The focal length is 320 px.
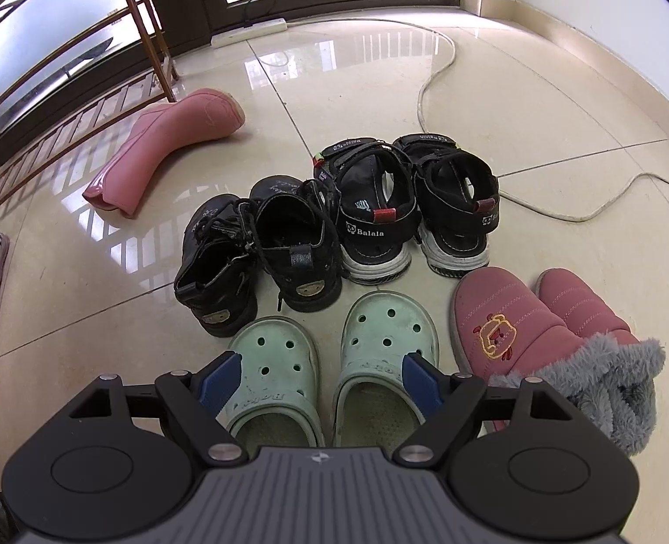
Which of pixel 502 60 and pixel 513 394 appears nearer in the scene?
pixel 513 394

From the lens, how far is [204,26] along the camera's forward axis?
0.715 meters

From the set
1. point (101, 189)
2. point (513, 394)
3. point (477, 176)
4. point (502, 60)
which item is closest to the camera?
point (513, 394)

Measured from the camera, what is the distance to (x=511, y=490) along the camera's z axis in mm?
40

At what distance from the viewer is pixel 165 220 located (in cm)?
37.9

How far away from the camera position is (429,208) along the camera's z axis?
0.908 ft

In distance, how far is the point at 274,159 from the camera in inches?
16.42

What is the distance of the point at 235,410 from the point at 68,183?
611mm

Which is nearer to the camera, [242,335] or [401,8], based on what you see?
[242,335]

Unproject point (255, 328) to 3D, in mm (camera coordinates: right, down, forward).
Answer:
(-63, 45, 249)

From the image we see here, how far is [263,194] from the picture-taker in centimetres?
32.6

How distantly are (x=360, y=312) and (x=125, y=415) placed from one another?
20.5 centimetres

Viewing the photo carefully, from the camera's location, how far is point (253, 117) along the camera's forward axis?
0.483 meters

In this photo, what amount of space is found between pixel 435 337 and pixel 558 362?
109 millimetres

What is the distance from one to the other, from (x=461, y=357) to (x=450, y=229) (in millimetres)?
111

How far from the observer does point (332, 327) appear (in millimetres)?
289

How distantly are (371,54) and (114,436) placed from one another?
29.60 inches

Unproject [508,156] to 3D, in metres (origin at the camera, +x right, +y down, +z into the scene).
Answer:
(0.248, -0.164, 0.394)

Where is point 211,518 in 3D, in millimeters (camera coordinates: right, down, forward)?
(-18, 37, 36)

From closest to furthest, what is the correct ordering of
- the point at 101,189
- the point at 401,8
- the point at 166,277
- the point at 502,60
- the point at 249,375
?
1. the point at 249,375
2. the point at 166,277
3. the point at 101,189
4. the point at 502,60
5. the point at 401,8

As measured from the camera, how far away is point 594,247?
0.307m

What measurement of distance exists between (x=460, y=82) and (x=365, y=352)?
21.53 inches
